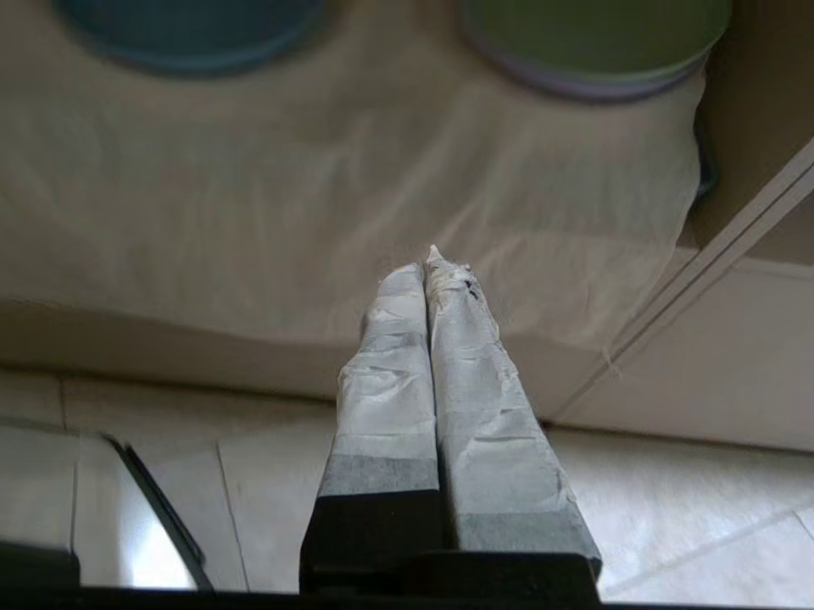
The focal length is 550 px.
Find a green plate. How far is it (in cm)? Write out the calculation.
Pixel: (604, 41)
Endpoints: (488, 41), (716, 41)
Size in the image = 716 - 488 = 228 px
Physical size ~ 15.3 cm
Distance = focal length * physical size / size in the image = 550 * 15.3 / 228 = 36.9 cm
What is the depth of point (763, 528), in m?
0.75
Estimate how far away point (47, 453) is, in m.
0.45
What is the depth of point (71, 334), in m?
0.62
